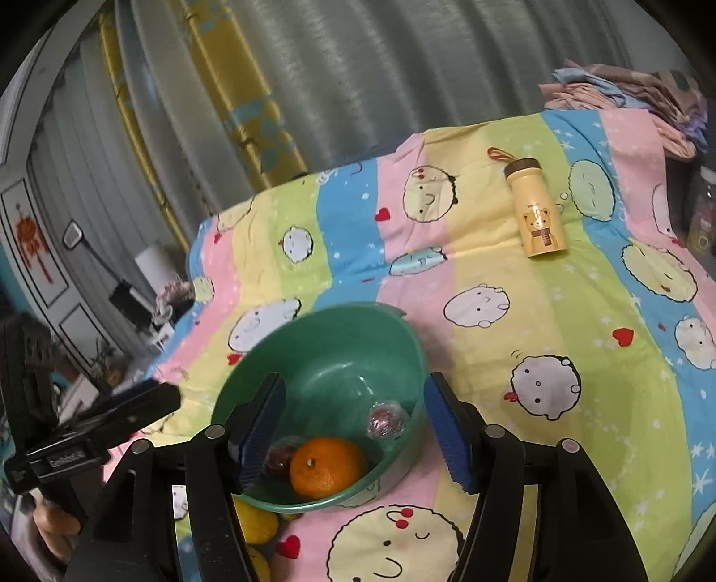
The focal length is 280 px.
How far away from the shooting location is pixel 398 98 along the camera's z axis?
662 millimetres

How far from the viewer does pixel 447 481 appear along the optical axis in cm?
17.3

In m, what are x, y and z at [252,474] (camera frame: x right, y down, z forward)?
(-0.032, 0.051, 0.069)

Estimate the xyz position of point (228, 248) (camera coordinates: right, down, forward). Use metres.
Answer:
(-0.307, -0.138, 0.608)

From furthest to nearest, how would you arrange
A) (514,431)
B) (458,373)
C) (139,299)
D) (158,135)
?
(139,299)
(158,135)
(458,373)
(514,431)

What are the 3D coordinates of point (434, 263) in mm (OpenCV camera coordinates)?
(132, -71, 450)

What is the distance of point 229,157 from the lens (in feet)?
2.938

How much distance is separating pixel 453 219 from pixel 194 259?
0.649 m

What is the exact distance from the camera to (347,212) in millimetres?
479

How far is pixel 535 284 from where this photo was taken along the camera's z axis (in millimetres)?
297

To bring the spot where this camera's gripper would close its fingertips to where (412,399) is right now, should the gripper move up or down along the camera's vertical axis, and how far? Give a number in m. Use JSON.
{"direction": "down", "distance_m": 0.050}

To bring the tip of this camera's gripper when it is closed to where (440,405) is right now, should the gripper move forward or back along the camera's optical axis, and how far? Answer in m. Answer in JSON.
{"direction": "back", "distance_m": 0.035}

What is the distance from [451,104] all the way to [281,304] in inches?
30.73

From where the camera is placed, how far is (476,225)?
0.402 m

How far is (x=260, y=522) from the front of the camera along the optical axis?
0.537ft

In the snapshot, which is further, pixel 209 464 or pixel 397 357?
pixel 397 357

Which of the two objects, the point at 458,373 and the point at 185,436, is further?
the point at 185,436

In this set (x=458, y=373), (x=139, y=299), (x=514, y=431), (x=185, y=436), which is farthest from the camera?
(x=139, y=299)

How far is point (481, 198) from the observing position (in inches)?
15.00

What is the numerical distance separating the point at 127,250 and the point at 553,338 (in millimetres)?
1834

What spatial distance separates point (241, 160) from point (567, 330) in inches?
43.43

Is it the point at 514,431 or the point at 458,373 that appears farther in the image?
the point at 458,373

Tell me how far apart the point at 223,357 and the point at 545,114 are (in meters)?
0.749

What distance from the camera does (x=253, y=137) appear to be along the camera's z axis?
79.0cm

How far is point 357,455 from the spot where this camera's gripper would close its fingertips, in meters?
0.099

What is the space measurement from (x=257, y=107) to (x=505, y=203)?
34.58 inches

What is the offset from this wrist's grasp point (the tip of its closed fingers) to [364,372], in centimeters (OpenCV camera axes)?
(0.8, 3.6, 16.7)
